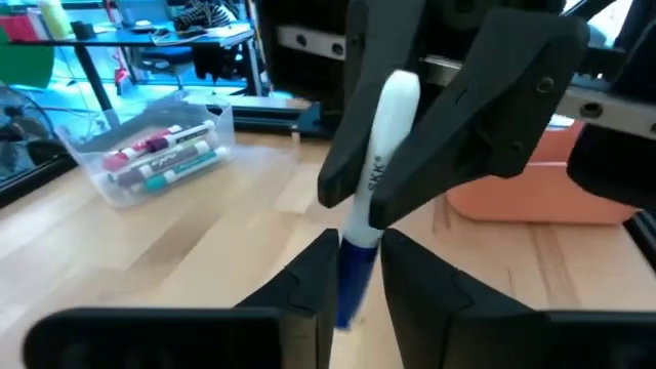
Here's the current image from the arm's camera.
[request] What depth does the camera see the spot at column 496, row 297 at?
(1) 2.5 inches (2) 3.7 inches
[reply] 1
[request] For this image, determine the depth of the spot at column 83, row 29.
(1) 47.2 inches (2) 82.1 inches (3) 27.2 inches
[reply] 2
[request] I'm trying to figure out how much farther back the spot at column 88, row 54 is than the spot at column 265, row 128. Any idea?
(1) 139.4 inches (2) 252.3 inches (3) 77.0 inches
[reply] 3
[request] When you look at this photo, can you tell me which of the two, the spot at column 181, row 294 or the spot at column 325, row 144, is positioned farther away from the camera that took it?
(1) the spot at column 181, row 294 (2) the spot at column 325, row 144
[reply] 2
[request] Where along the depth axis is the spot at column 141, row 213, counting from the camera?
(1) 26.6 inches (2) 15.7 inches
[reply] 2
